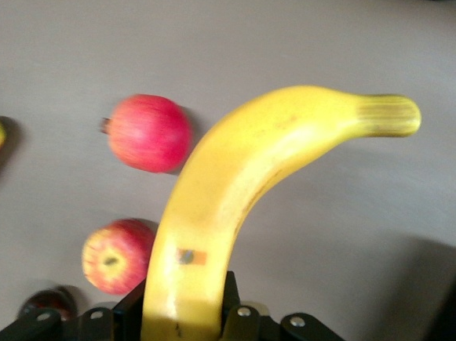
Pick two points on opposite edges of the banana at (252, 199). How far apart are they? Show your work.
Real span ≈ 12.9 cm
Endpoints: (142, 328), (345, 92)
Span in pixels = √((345 − 142)² + (328 − 92)²) = 311 px
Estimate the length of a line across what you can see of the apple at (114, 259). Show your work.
Real span ≈ 7.2 cm
Endpoints: (107, 293), (124, 219)
Span in pixels = √((124 − 107)² + (293 − 219)²) = 76 px
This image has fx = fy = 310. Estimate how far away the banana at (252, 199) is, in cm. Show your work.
Depth = focal length × real span / span in pixels = 310 × 12.9 / 311 = 12.9 cm
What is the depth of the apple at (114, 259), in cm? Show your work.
Depth = focal length × real span / span in pixels = 310 × 7.2 / 76 = 29.4 cm
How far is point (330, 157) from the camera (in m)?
0.319
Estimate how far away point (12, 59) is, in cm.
34.4
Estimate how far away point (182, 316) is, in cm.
11.5
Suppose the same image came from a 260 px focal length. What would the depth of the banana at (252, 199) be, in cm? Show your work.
Depth = focal length × real span / span in pixels = 260 × 12.9 / 311 = 10.8 cm
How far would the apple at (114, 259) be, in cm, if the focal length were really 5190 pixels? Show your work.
Depth = focal length × real span / span in pixels = 5190 × 7.2 / 76 = 491.7 cm
